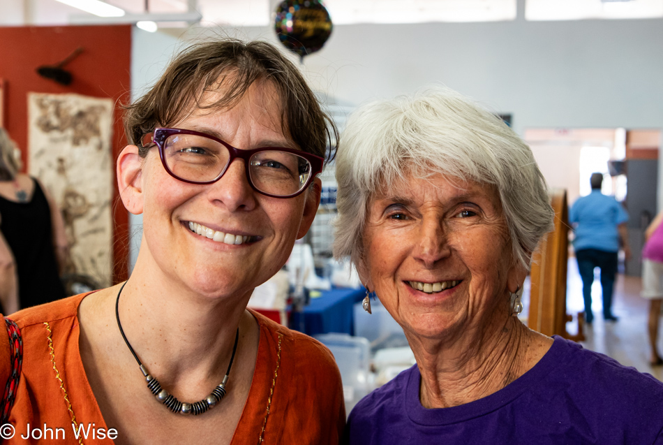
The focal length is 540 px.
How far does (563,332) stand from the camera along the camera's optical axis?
201cm

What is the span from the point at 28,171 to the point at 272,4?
494 centimetres

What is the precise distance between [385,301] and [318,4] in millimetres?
2765

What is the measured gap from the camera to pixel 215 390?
1.27 m

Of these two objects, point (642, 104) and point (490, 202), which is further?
point (642, 104)

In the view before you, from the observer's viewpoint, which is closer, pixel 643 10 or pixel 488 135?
pixel 488 135

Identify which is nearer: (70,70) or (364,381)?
(364,381)

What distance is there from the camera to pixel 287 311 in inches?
144

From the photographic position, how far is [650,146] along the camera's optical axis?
12.3 meters

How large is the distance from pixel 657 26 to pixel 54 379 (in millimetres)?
9807

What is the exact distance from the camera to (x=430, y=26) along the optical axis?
884cm

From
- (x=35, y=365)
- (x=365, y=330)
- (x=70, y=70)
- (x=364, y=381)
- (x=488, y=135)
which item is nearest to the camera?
(x=35, y=365)

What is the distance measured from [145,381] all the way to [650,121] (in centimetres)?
923

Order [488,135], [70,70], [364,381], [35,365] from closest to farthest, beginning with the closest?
[35,365]
[488,135]
[364,381]
[70,70]

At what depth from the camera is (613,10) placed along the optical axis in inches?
336

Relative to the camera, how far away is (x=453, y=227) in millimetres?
1328

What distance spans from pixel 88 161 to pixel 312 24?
3.68 meters

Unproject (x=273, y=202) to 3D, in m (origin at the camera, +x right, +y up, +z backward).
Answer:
(-0.12, 0.04, -1.16)

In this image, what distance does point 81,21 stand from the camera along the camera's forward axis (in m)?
6.28

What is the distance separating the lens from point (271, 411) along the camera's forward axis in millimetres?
1304

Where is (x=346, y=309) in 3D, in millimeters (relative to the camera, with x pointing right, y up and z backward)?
(130, -757, -4672)

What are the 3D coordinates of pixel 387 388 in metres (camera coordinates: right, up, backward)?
(0.17, -0.51, -1.65)

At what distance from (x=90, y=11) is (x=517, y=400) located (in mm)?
7355
